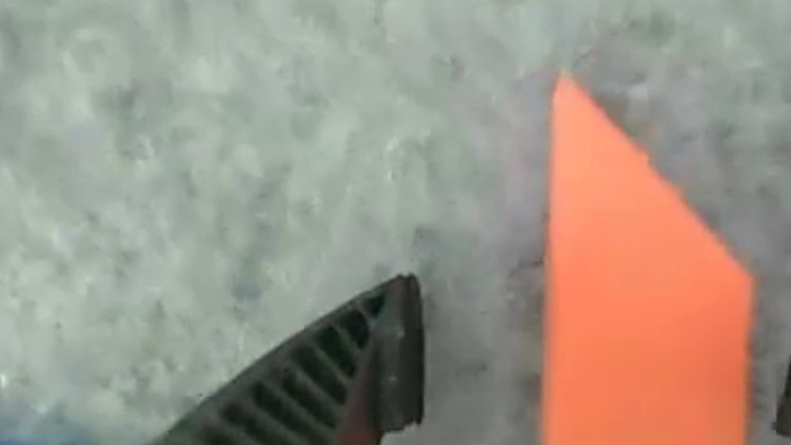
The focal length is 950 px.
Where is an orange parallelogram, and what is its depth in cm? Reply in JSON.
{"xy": [648, 292], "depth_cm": 11.8}
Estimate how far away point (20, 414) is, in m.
0.118
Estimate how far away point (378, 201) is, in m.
0.122
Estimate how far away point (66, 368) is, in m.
0.119
